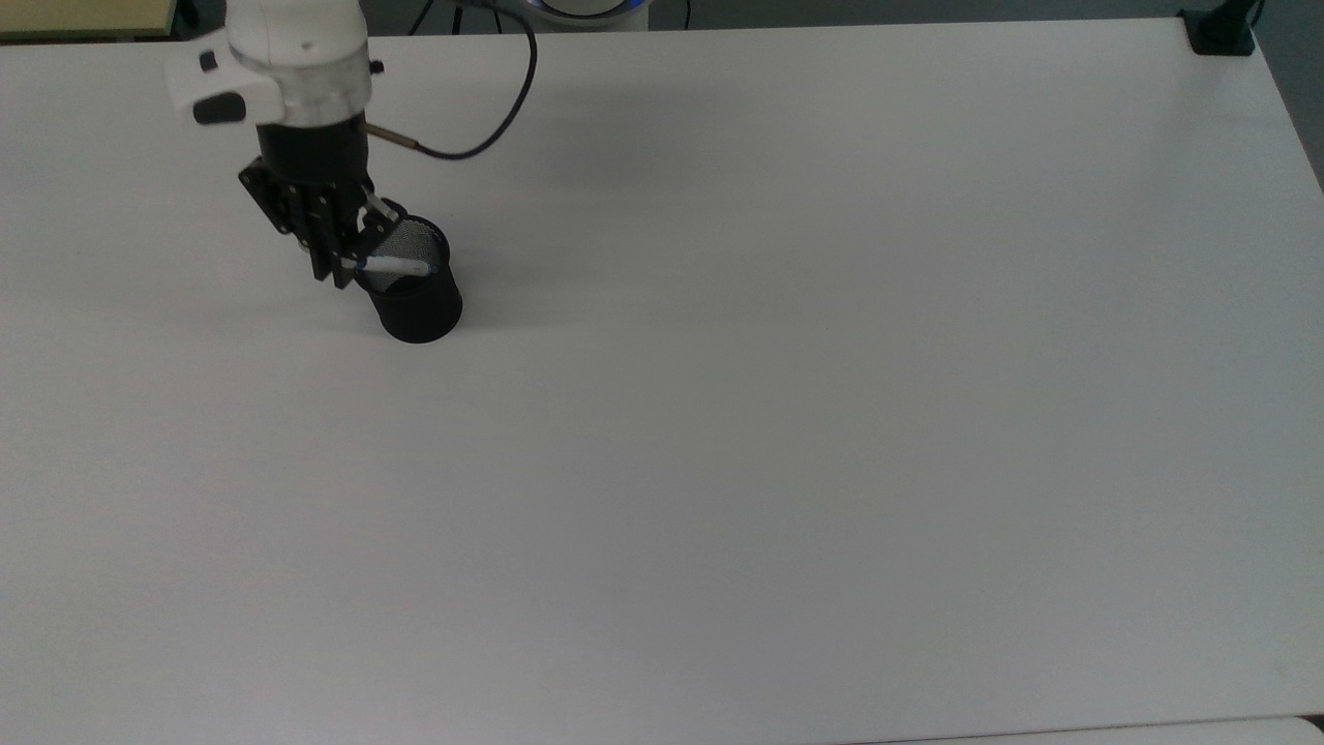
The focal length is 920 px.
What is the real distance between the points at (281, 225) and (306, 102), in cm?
16.3
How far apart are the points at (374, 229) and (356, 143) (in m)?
0.069
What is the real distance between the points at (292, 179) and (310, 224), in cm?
7.6
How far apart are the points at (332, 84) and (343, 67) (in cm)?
1.3
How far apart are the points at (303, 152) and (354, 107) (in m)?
0.049
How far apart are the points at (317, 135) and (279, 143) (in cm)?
2.8
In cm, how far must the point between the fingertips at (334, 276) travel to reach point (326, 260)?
1.7
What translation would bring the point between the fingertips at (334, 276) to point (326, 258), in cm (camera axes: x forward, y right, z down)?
-1.1, -0.3, -1.4
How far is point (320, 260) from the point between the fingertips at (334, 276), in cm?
2.4
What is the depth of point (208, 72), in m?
0.584
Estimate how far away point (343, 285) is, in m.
0.773
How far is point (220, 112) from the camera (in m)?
0.591
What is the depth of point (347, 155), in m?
0.654
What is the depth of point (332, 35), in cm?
57.8
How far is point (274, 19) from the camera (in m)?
0.556
